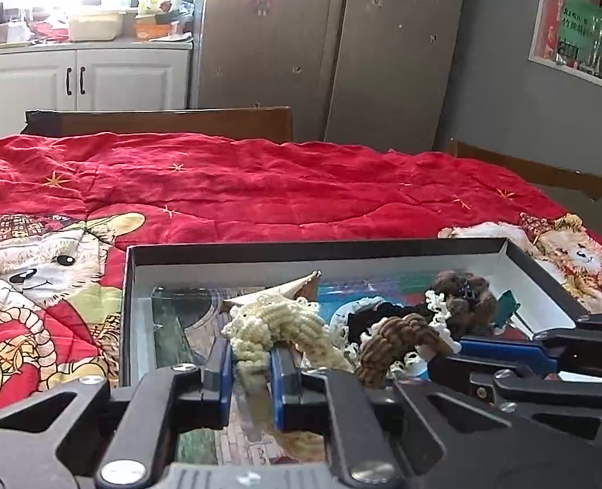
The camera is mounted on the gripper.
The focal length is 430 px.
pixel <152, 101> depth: 157.9 cm.
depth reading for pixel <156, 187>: 41.3 cm.
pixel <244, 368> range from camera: 14.0 cm.
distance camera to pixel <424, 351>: 20.4 cm.
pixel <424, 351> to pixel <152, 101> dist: 164.9 cm.
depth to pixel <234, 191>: 43.1 cm.
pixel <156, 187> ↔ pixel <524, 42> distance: 135.1 cm.
